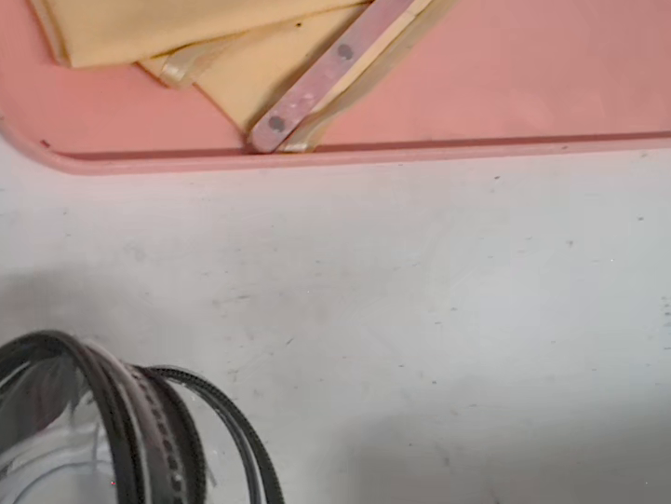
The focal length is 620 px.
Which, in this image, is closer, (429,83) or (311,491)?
(311,491)

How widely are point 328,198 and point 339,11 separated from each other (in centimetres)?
7.6

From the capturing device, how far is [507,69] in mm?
347

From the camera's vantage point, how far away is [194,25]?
24.1 centimetres

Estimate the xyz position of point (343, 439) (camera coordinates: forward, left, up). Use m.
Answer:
(0.244, -0.002, -0.066)

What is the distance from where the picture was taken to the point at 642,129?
1.265 feet

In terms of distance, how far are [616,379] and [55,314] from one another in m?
0.250

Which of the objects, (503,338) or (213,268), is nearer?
(213,268)

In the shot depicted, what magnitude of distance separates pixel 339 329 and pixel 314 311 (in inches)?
0.48

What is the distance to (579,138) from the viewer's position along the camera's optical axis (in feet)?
1.174

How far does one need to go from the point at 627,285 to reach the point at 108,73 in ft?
0.835

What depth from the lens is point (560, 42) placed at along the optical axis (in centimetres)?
37.3

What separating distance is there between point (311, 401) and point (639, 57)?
10.24 inches

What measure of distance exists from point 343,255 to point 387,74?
0.079 metres

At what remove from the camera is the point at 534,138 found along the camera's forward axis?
1.128ft

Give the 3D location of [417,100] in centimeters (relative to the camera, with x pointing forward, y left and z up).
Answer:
(31.1, -3.0, 6.0)

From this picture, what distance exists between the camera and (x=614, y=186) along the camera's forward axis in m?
0.368

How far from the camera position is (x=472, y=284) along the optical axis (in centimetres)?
30.1

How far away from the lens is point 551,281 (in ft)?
1.069

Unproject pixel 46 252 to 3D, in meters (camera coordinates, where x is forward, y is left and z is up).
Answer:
(0.201, 0.097, 0.002)

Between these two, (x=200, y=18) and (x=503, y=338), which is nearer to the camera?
(x=200, y=18)
